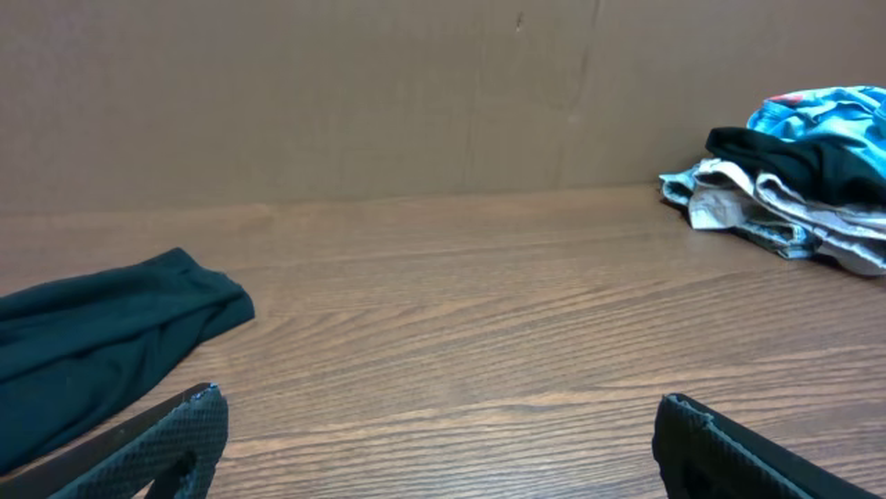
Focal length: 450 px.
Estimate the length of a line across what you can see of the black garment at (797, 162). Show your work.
Physical span ≈ 5.7 cm
Endpoints: (792, 188), (803, 140)
Apparent span = √((803 - 792)² + (188 - 140)²) = 49 px
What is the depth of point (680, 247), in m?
0.530
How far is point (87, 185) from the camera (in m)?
0.524
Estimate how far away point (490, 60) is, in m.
0.551
